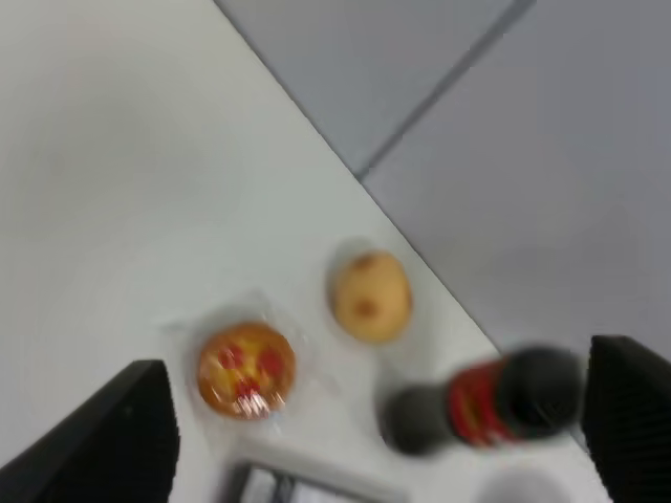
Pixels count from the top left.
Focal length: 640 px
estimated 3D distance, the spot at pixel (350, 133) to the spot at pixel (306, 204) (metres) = 0.082
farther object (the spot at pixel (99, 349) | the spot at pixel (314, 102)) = spot at pixel (314, 102)
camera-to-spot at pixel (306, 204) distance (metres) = 0.577
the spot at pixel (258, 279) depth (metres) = 0.528
